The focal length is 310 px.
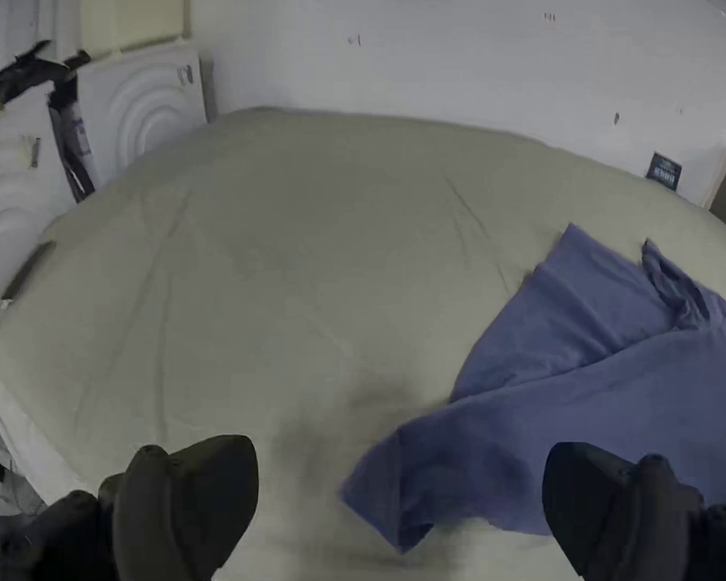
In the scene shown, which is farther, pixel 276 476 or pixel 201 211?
pixel 201 211

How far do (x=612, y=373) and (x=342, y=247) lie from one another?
0.997 ft

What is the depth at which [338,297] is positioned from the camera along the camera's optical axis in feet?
0.931

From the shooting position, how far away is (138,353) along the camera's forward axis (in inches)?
9.53

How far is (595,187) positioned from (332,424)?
77.1cm

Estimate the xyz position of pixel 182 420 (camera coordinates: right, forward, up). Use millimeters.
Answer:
(-144, 200, -98)

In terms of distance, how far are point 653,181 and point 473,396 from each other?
1335mm

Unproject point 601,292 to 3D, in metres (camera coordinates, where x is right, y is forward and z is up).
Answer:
(0.274, 0.279, 0.001)

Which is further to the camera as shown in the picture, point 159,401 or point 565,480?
point 159,401

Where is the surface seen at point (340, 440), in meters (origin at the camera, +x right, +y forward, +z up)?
(-0.018, 0.191, -0.101)

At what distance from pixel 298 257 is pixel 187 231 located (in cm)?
18.6

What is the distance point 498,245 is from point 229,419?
337mm

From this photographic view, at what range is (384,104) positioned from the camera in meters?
0.974

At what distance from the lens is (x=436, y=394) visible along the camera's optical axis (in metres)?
0.208

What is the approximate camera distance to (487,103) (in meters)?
0.871

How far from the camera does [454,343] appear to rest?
0.241 m

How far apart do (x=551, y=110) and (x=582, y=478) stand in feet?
3.870

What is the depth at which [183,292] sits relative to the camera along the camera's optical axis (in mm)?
293

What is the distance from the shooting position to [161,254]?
13.48 inches

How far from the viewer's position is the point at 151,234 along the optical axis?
37.7 centimetres

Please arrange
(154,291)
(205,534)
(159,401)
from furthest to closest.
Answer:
(154,291), (159,401), (205,534)

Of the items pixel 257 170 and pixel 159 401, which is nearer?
pixel 159 401

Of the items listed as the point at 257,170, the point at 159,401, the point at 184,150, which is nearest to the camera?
the point at 159,401
